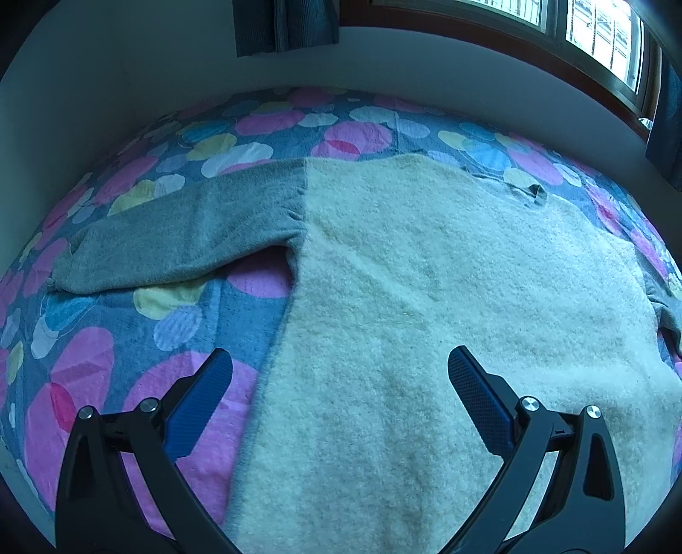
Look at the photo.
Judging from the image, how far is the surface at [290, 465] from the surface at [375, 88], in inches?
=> Approximately 31.2 inches.
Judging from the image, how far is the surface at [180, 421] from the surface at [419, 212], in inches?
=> Approximately 11.6 inches.
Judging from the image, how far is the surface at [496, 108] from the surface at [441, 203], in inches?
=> Approximately 21.4 inches.
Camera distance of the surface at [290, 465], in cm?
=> The depth is 12.7 centimeters.
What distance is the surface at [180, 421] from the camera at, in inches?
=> Maybe 2.5 inches.
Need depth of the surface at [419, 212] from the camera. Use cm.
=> 29.0 centimeters or so.
